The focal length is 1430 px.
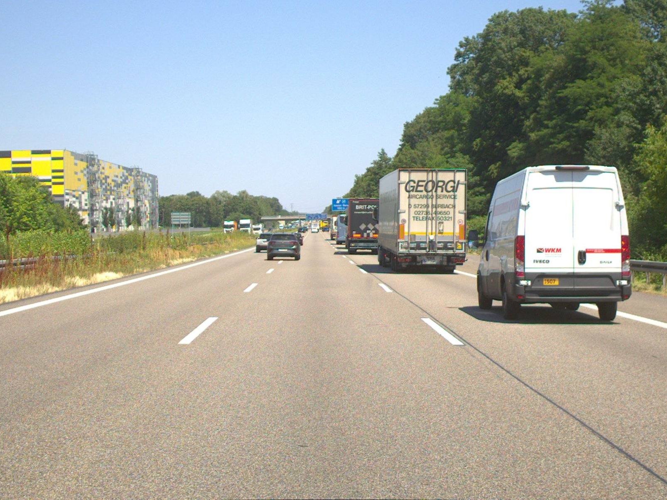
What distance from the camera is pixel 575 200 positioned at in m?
22.8

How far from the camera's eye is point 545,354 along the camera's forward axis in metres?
18.3

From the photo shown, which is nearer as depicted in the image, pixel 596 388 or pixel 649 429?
pixel 649 429

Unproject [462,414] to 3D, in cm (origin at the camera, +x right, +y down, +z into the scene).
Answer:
(110, 140, 1222)

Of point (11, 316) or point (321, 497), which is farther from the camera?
point (11, 316)

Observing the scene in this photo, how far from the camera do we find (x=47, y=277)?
37.4 meters

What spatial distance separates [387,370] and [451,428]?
15.5 ft

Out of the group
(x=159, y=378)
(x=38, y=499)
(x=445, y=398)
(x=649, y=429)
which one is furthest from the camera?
(x=159, y=378)

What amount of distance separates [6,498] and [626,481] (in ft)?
12.4

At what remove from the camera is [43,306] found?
29.1m

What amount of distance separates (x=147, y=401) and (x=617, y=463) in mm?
4965

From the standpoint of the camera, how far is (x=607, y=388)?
14507 mm

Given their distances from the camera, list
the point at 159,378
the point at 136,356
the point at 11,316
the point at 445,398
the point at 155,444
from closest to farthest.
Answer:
the point at 155,444, the point at 445,398, the point at 159,378, the point at 136,356, the point at 11,316

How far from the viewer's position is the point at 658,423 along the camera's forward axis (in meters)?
11.7

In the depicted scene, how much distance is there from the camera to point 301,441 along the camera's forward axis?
34.8 ft

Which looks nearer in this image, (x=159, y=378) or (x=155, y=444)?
(x=155, y=444)

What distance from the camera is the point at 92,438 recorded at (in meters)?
10.7

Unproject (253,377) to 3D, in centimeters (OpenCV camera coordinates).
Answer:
(-85, 135, 1531)

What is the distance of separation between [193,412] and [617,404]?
3.86 metres

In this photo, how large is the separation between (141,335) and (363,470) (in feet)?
40.3

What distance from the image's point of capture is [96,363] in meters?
17.0

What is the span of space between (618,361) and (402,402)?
5208 mm

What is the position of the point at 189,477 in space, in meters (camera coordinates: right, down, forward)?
(-0.91, 1.43, 9.03)
